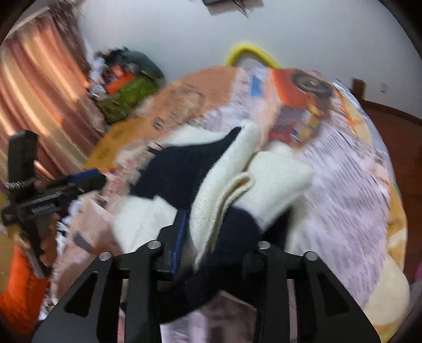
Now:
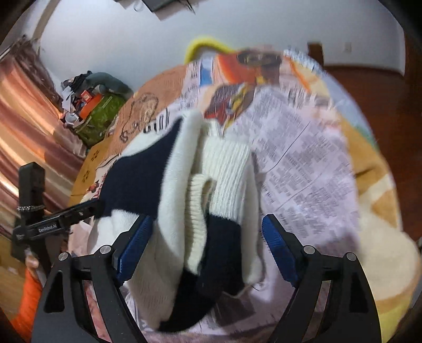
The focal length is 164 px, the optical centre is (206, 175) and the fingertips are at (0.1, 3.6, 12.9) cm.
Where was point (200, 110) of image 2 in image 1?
[260, 124]
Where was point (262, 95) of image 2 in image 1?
[330, 132]
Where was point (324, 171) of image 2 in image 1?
[367, 218]
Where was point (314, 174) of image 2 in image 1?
[361, 218]
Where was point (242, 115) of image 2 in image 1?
[309, 146]
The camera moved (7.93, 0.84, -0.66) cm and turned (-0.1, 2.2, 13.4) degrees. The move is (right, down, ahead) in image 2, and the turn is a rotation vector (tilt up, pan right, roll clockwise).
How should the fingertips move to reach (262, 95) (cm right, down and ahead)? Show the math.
In image 1: (330, 132)
Lens distortion: too large to triangulate
Depth: about 19.7 cm
Right of the camera: about 7.8 cm
Down from the camera: about -11.1 cm
From the fingertips = (right, down, depth) - fingertips = (7.8, -11.1, 19.7) - (0.1, 3.6, 12.9) = (7.7, -14.7, 6.8) cm
Would closing now pinch that exact spot? no
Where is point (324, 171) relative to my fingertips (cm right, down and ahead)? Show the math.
In image 1: (367, 218)
Lens distortion: too large to triangulate
Depth: about 12.6 cm
Right of the camera: about 11.2 cm
Down from the camera: about -0.4 cm
From the fingertips = (right, down, depth) - fingertips = (11.2, -0.4, 12.6) - (0.1, 3.6, 12.9) = (11.1, -4.0, -0.3) cm
Would closing now pinch that exact spot? no
